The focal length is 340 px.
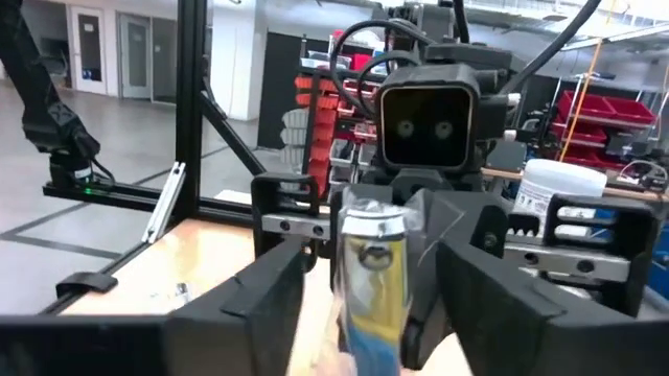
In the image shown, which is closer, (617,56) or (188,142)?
(188,142)

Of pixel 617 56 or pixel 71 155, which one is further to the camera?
pixel 617 56

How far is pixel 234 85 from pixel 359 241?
17.026 feet

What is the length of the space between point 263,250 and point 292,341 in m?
0.109

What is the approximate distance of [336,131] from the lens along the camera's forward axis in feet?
8.069

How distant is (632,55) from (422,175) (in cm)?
566.4

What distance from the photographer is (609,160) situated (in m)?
3.385

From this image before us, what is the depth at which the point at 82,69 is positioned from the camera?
15.805 ft

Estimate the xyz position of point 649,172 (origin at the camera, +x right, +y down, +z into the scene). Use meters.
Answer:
(2.252, -0.124, 2.397)

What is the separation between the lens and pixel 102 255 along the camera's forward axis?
1937 mm

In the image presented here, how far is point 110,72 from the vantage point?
4856mm

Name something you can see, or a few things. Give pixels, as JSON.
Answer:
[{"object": "clear-wrapped blue-and-white stick", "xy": [372, 268]}]

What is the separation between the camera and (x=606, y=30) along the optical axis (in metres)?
4.170

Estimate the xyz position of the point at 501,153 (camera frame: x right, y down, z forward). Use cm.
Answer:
(99.5, -22.4, 202.5)

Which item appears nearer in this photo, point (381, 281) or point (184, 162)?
point (381, 281)

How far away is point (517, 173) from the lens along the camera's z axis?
1997mm

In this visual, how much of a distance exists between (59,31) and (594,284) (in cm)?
634.1

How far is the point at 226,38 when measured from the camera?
15.549ft
